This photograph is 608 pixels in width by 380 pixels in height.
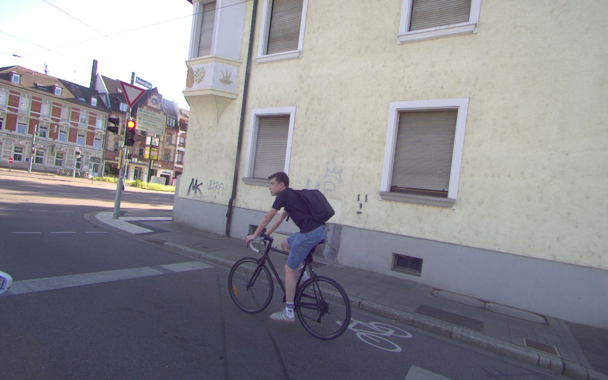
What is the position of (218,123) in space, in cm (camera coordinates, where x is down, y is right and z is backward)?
(-221, -265, -955)

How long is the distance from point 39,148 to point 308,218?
2338 inches

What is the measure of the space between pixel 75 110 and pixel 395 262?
198ft

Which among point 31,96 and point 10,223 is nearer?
point 10,223

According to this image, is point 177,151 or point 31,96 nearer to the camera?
point 31,96

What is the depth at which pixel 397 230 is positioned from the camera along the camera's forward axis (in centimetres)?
663

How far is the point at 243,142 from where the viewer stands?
355 inches

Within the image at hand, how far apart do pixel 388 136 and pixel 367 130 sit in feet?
1.71

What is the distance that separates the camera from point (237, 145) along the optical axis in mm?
9120

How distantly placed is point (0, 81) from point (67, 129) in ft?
30.6

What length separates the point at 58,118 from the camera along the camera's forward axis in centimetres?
4849

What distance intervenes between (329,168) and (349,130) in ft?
3.21

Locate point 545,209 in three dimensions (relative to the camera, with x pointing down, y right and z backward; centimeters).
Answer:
(18, 410, -534)

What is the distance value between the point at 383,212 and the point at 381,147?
138cm

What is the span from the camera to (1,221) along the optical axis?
24.7 feet

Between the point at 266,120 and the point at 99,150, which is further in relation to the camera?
the point at 99,150

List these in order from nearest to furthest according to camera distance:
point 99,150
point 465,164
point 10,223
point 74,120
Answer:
point 465,164 → point 10,223 → point 74,120 → point 99,150

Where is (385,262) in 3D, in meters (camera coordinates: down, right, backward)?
(1.31, 1.69, -6.62)

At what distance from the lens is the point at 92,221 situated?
31.1ft

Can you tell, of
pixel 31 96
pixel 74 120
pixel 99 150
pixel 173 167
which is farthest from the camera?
pixel 173 167

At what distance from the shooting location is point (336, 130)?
24.5 ft

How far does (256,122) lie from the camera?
8862 millimetres

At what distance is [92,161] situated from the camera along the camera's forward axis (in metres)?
53.5
